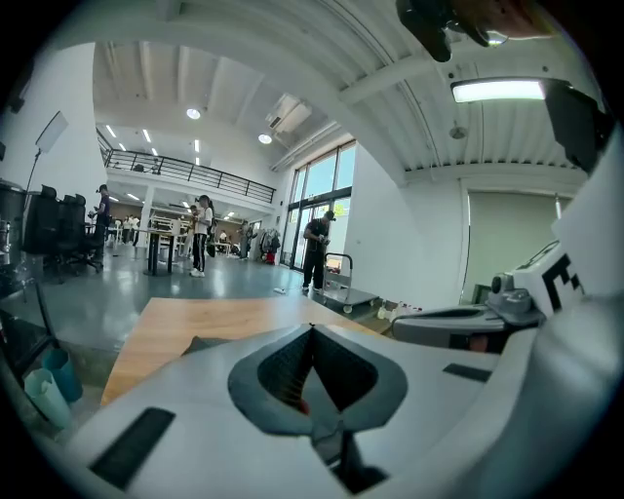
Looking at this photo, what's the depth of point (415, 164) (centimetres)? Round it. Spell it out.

two hundred six centimetres

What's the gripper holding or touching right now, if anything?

It doesn't appear to be holding anything.

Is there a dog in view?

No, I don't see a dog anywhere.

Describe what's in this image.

A fisheye view over a gripper's dark jaws and a wooden tabletop looks out on a big white hall with an upper balcony, tall windows and several people standing around.

